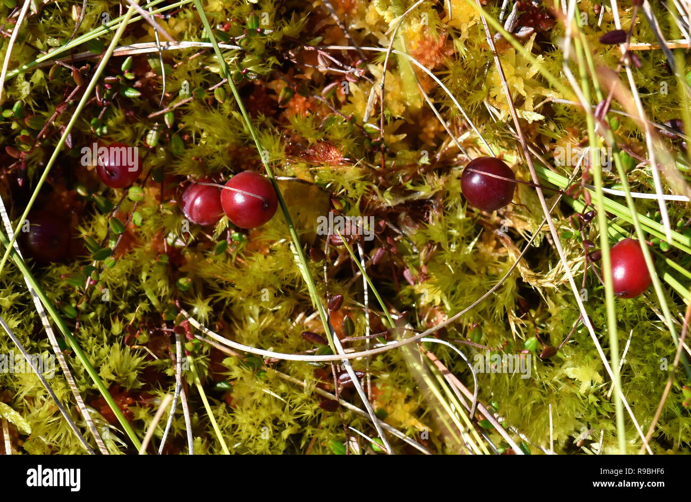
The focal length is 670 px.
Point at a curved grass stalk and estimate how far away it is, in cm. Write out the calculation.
Position in the image: (605, 255)
Opposite edges: (573, 0), (625, 452)
Size in the image = sqrt((625 - 573)^2 + (452 - 0)^2) = 455 px
Physical size ≈ 8.0 cm
Depth = focal length * physical size / size in the image = 670 * 8.0 / 455 = 11.8 cm
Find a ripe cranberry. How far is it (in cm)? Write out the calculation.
Position in the image: (629, 269)
Opposite edges: (624, 239), (633, 297)
Size in the image = sqrt((633 - 624)^2 + (297 - 239)^2) = 59 px
Physical size ≈ 1.3 cm
Depth = focal length * physical size / size in the image = 670 * 1.3 / 59 = 14.8 cm
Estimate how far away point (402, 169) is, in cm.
16.2
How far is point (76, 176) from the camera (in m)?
0.168
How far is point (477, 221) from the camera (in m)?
0.165
